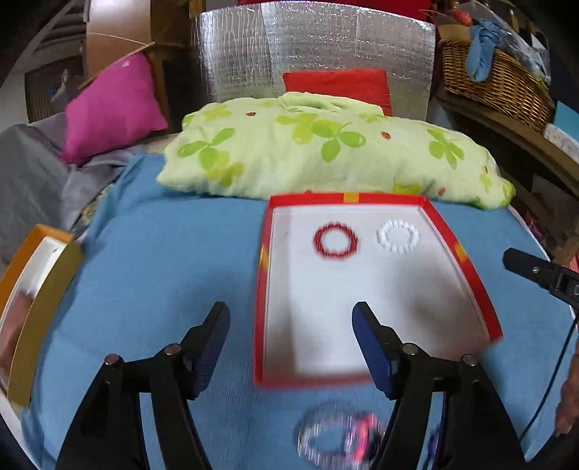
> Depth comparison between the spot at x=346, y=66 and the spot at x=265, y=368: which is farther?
spot at x=346, y=66
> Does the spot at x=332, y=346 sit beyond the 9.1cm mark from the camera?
yes
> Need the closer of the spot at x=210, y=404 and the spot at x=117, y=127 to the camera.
spot at x=210, y=404
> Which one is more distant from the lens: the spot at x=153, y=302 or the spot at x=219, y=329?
spot at x=153, y=302
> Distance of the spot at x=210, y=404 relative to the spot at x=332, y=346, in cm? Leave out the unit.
13
